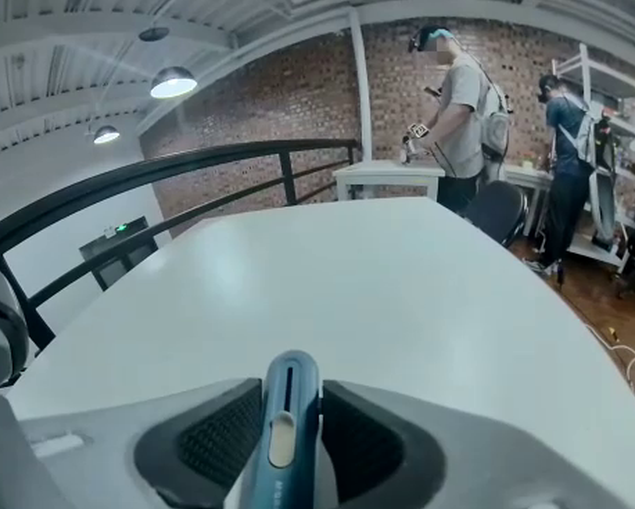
Comparing the surface at (x=240, y=107) and the surface at (x=427, y=390), the smaller distance from the camera belongs to the surface at (x=427, y=390).
The distance between the camera and the surface at (x=208, y=132) comes out to 124.5 inches.
In camera coordinates, the surface at (x=296, y=305) has a depth of 7.5 inches.
Out of the surface at (x=114, y=248) and the surface at (x=122, y=394), the one further from the camera is the surface at (x=114, y=248).
In camera coordinates, the surface at (x=208, y=103) has a depth of 113.4 inches.
